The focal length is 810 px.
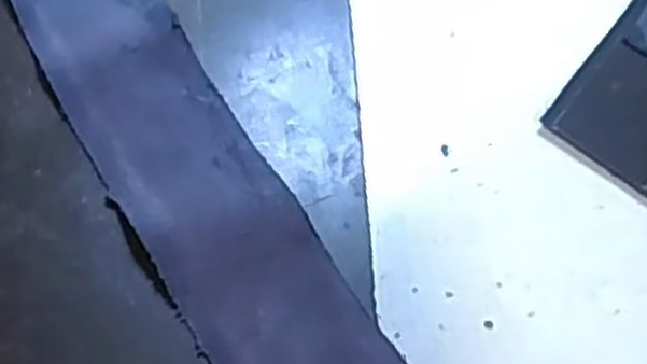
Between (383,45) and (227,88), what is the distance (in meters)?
0.099

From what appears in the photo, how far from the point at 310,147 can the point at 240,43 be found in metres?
0.064

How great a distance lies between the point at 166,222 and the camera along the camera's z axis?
0.333m

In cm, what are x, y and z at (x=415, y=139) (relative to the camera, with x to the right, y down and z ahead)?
(4.3, -2.1, 41.7)

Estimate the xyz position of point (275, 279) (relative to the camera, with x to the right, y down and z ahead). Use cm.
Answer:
(-2.1, 4.0, 33.4)

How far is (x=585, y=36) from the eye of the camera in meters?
0.455

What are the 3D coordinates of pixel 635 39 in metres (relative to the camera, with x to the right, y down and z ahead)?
(0.160, -0.075, 0.462)

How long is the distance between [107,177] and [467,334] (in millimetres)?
173

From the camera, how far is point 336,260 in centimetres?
34.9

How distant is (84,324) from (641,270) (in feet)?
0.833

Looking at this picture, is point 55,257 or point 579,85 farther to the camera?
point 579,85

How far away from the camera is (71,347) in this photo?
0.315 metres

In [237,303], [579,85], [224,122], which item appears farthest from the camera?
[579,85]

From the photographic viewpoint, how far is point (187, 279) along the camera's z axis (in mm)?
327

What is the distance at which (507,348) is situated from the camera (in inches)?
14.78

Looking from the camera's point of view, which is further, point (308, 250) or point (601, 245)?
point (601, 245)

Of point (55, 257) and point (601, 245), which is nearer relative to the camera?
point (55, 257)

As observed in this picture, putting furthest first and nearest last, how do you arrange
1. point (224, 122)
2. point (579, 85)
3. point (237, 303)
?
point (579, 85)
point (224, 122)
point (237, 303)

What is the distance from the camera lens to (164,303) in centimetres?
32.7

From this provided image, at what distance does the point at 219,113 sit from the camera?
37.1cm

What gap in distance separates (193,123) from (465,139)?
0.138 meters

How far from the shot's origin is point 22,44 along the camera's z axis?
1.218 feet

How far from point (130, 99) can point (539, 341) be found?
21.2cm
